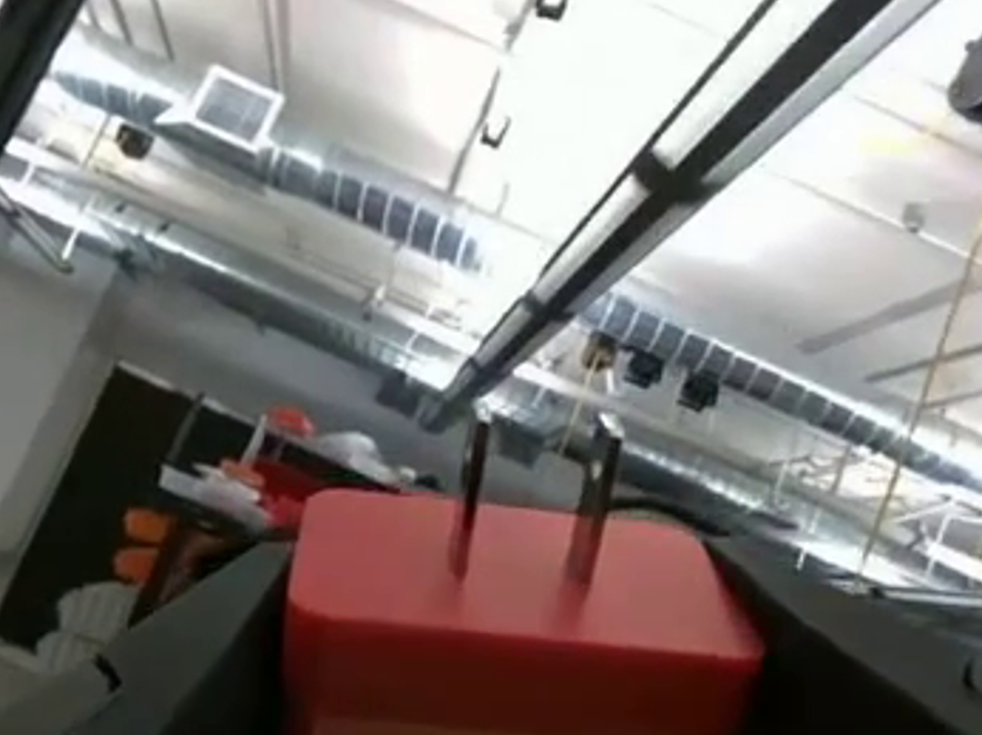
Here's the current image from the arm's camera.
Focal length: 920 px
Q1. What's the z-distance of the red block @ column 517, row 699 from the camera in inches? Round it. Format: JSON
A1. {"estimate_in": 3}

